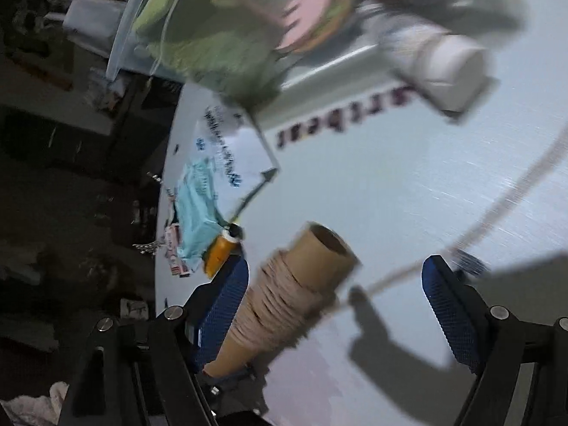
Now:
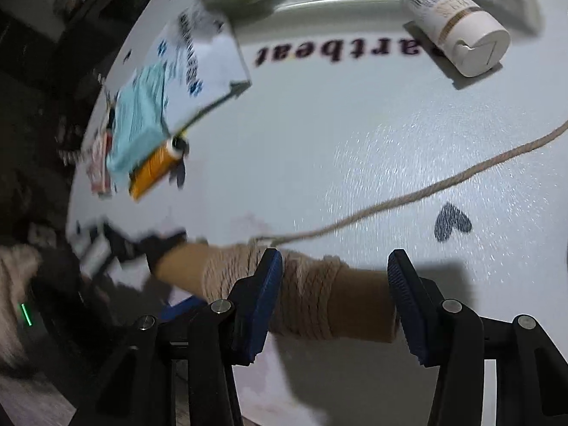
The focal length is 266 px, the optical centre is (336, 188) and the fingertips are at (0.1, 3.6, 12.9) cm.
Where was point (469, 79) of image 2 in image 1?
[461, 112]
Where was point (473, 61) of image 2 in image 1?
[454, 96]
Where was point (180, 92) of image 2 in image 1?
[224, 185]
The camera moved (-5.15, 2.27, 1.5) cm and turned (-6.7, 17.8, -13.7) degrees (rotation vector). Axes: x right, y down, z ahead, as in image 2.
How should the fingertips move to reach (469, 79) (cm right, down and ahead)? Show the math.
Match in image 1: (461, 112)
Lens distortion: too large to triangulate
Depth ≈ 17.1 cm
Right of the camera ≈ 10.2 cm
Down from the camera ≈ -8.3 cm
From the fingertips = (right, down, depth) - fingertips = (10.2, -8.3, 17.1) - (0.1, 3.6, 12.9) = (10.1, -11.9, 4.2) cm
Would closing now pinch that exact spot? no
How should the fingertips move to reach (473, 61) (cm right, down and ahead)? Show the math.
Match in image 1: (454, 96)
Lens distortion: too large to triangulate
Depth ≈ 14.8 cm
Right of the camera ≈ 9.3 cm
Down from the camera ≈ -8.7 cm
From the fingertips = (right, down, depth) - fingertips = (9.3, -8.7, 14.8) - (0.1, 3.6, 12.9) = (9.2, -12.3, 1.9) cm
Would closing now pinch that exact spot? no
